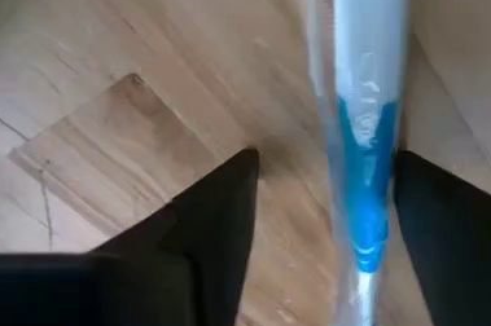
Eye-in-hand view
Operator: Compute the lateral displacement of the blue-handled toothbrush @ (x=364, y=101) from the center of the fingertips. [m] Digits only. Count left as positive.
Robot: -0.007
Operator: Need the vertical delta between the gripper's pointing axis and the blue-handled toothbrush @ (x=364, y=101) in tool coordinates. [m] Digits only. Count down as positive.
Robot: -0.024
